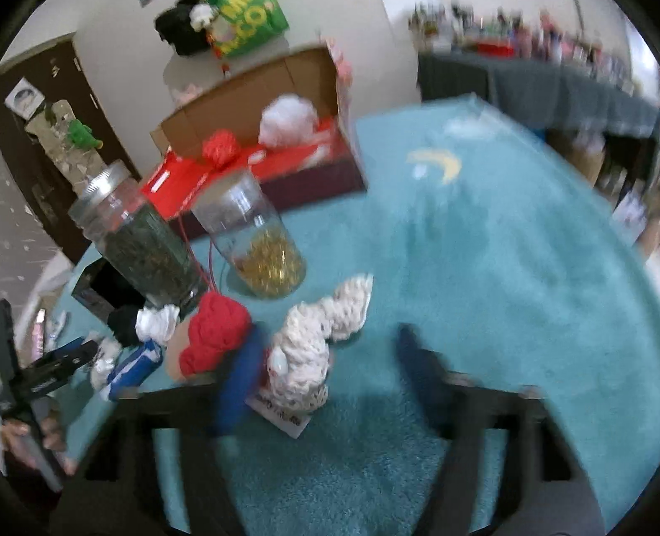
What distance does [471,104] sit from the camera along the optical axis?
11.39 inches

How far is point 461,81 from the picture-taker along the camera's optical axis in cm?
56.7

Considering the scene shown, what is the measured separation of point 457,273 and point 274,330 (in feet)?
0.379

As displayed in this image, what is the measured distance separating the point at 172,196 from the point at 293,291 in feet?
1.140

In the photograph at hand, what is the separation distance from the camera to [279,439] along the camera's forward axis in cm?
10.7

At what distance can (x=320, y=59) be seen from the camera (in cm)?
30.6

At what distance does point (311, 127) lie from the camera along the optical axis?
341mm

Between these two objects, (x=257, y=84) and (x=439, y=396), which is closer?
(x=439, y=396)

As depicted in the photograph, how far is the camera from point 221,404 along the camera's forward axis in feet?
0.205

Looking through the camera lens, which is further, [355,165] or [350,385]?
[355,165]

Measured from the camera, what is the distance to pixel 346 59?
91.2 centimetres

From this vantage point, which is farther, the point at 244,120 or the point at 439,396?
the point at 244,120

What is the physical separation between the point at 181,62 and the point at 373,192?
1433mm

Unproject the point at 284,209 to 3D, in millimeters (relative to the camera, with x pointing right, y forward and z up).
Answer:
(-42, 233, 54)

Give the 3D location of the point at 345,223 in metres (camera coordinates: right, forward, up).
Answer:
(0.012, 0.199, 0.035)

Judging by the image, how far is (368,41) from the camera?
83.1 cm

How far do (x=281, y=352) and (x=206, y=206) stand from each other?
8.3 centimetres
